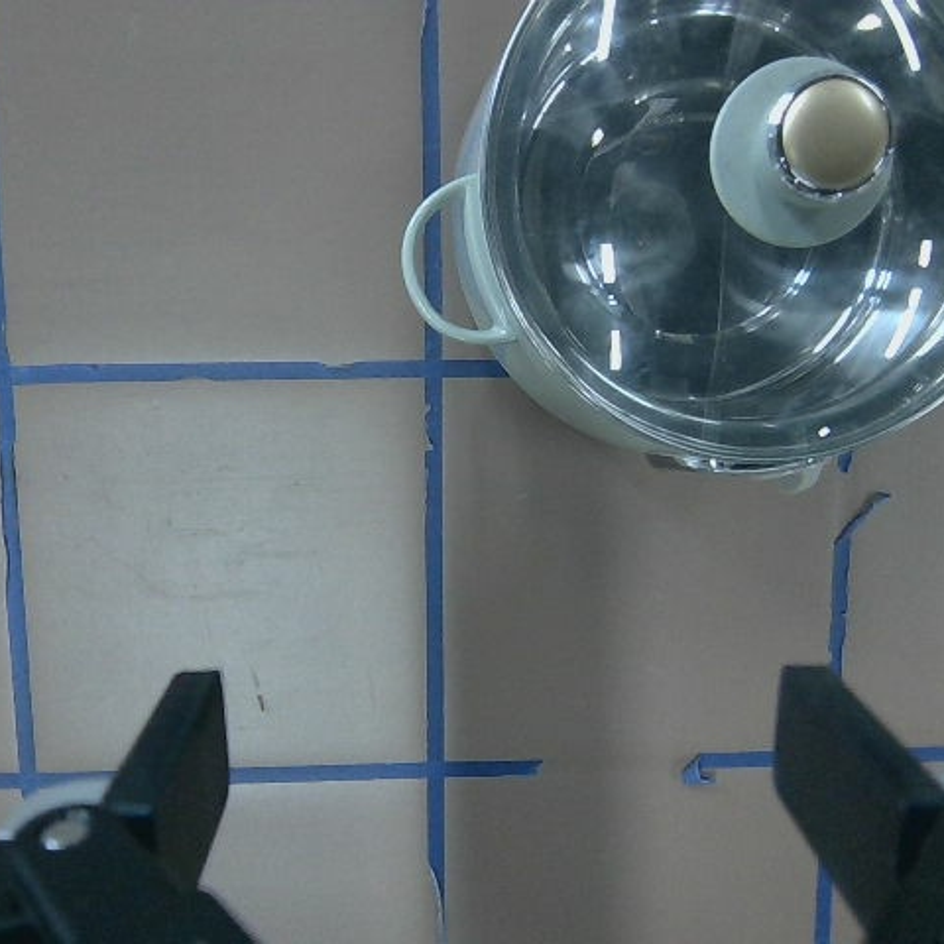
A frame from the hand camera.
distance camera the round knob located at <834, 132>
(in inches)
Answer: It's roughly 12.5 inches from the lens.
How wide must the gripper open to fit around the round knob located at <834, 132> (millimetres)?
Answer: It's about 37 millimetres across.
